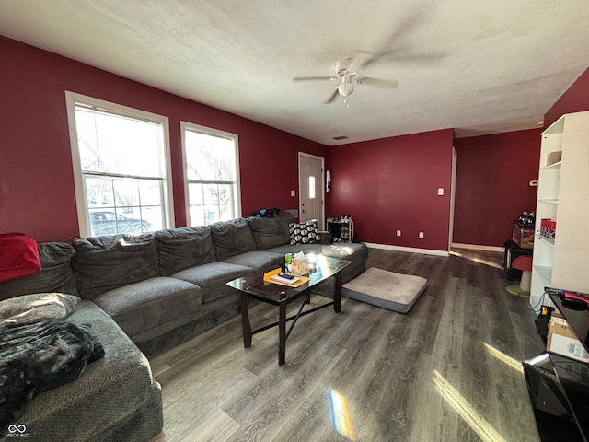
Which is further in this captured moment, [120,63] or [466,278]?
[466,278]

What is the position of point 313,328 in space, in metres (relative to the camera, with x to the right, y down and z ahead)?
(0.18, 1.03, 2.30)

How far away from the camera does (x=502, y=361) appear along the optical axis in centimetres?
180

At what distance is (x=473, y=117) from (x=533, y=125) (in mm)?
1575

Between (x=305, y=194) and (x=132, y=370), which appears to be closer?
(x=132, y=370)

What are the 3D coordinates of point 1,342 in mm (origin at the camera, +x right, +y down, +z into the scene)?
(-1419, 586, 1163)

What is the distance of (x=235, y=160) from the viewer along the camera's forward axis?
146 inches

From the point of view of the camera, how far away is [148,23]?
169 cm

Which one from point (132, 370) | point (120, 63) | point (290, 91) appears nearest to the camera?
point (132, 370)

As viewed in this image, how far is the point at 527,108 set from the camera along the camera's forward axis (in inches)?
134

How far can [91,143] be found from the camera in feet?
7.66

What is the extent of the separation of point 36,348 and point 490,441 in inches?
88.5

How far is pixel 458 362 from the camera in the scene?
1.80 meters

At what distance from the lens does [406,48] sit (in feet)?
6.50

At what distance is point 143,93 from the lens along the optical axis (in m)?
2.63

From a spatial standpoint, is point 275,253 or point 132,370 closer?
point 132,370

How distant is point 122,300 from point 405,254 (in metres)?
4.78

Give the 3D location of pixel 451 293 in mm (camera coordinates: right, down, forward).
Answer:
(1979, 911, 3029)

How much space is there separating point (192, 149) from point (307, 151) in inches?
109

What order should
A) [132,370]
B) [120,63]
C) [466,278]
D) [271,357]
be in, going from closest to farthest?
1. [132,370]
2. [271,357]
3. [120,63]
4. [466,278]

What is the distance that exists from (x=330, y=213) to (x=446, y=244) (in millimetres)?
2637

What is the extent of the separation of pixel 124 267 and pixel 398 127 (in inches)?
184

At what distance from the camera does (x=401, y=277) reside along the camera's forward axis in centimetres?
325
